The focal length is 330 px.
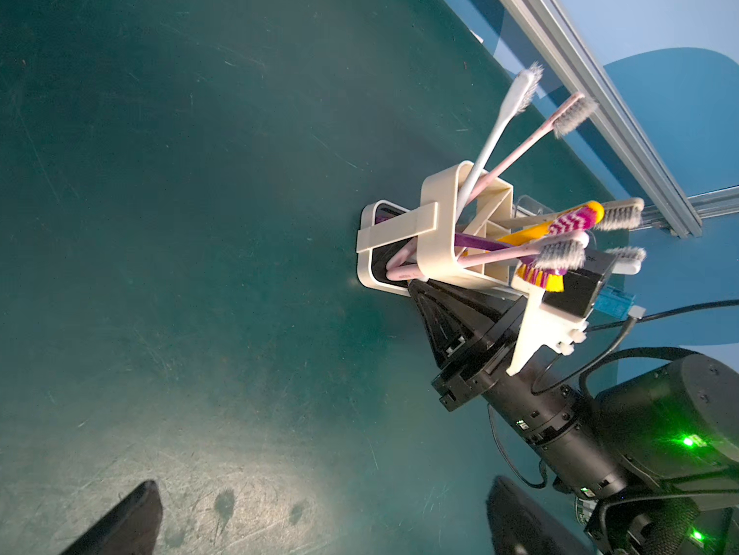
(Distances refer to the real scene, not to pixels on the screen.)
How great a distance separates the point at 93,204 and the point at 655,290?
0.92 meters

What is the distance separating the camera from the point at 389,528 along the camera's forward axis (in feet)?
1.09

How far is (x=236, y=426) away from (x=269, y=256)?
130mm

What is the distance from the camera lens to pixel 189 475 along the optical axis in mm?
217

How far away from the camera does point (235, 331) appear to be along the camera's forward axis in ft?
0.81

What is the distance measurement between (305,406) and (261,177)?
188 mm

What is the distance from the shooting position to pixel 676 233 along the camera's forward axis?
2.445 ft

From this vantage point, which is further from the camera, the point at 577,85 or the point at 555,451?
the point at 577,85

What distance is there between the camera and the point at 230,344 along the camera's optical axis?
0.24 meters

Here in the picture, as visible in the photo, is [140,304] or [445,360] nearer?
[140,304]

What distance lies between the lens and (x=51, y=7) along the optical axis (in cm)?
18.9

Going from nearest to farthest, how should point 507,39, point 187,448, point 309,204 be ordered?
point 187,448 < point 309,204 < point 507,39

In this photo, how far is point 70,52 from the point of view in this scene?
193 millimetres

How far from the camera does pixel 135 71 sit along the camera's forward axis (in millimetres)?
215

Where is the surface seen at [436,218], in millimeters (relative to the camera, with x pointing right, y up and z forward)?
(48, 41, 263)

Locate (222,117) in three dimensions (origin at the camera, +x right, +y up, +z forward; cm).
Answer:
(-11.7, 11.7, 25.2)

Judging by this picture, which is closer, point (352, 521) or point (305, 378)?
point (305, 378)

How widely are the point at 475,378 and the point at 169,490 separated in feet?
0.77

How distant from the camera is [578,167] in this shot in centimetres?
64.9

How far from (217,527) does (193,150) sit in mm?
268

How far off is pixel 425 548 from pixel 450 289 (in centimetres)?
28.2

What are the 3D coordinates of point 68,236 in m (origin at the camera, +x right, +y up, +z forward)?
(-0.190, 0.025, 0.184)

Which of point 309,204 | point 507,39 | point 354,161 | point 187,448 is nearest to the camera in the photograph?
point 187,448
